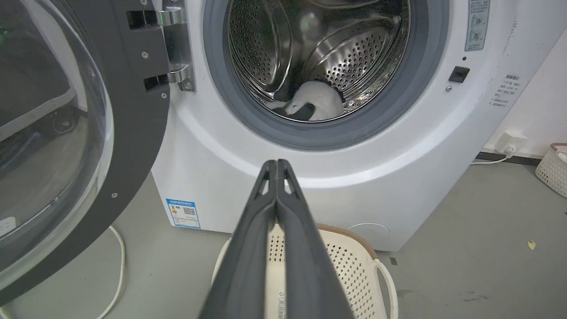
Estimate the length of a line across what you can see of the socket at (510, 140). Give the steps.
True span ~ 9.6 cm
Edges: (504, 152), (516, 133)
Span in the image = sqrt((516 - 504)**2 + (152 - 133)**2) = 22 px
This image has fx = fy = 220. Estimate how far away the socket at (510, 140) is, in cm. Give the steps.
Distance = focal length * true span / span in the image = 220 * 9.6 / 22 = 96.0 cm
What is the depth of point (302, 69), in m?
0.708
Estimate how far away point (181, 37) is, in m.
0.323
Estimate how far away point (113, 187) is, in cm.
30.4
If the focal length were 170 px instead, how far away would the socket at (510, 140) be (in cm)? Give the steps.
Distance = focal length * true span / span in the image = 170 * 9.6 / 22 = 74.2 cm
